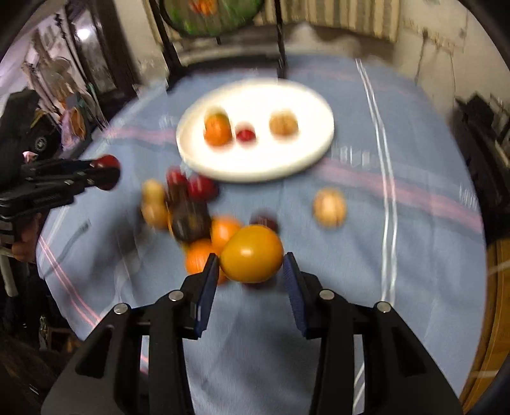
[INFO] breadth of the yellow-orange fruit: 4 cm
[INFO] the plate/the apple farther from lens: the plate
